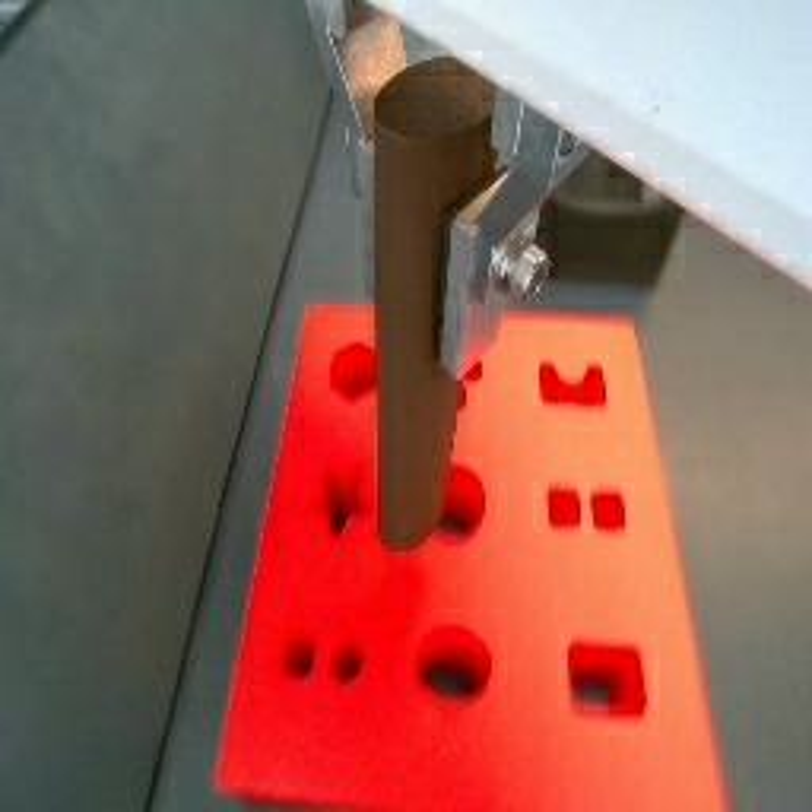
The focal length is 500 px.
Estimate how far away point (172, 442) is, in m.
0.323
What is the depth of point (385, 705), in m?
0.239
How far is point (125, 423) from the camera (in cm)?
30.3
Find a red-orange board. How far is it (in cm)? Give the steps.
Position in the image: (540, 648)
Edges: (262, 555), (680, 569)
Apparent span = sqrt((680 - 262)^2 + (569 - 555)^2) = 418 px
Actual span: about 22.6 cm
Distance = focal length * actual span / apparent span = 500 * 22.6 / 418 = 27.0 cm
